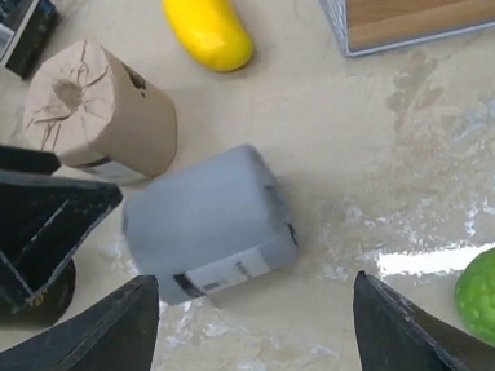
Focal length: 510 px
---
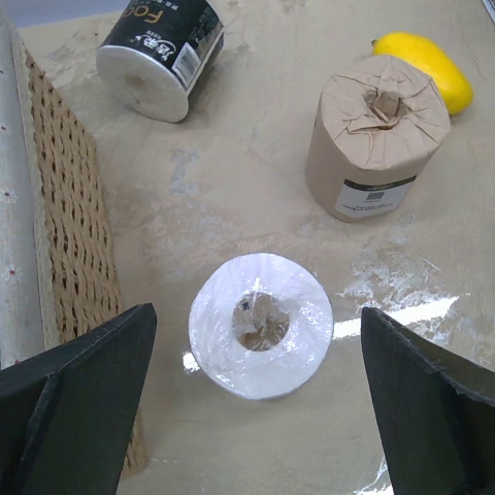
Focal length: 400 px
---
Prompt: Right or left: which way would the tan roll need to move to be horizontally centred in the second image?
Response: Left

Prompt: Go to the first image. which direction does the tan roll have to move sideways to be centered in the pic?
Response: Right

